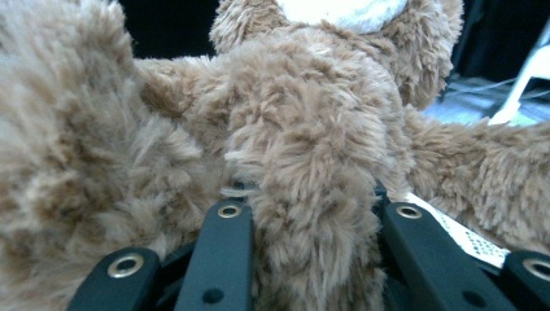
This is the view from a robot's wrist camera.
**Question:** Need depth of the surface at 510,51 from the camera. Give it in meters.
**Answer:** 1.68 m

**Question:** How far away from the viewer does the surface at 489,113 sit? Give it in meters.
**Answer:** 1.58 m

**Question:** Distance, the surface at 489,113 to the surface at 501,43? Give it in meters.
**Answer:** 0.48 m

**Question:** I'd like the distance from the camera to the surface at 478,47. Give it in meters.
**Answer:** 1.77 m

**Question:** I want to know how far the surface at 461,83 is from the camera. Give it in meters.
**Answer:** 1.88 m

